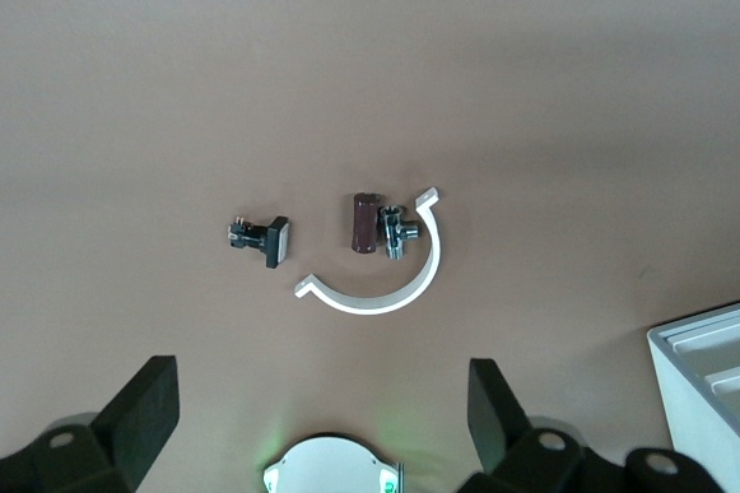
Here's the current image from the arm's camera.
the white clamp sideways distance from gripper (m; count right as positive): 0.05
gripper approach distance the white clamp (m): 0.40
